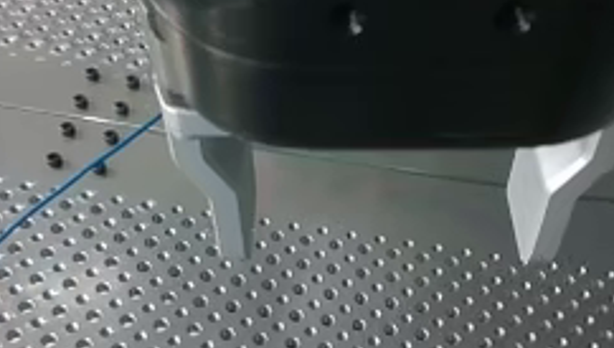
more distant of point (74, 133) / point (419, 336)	point (74, 133)
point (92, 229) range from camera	20 inches
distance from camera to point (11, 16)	25 inches
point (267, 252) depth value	20 inches
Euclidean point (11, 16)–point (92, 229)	9 inches
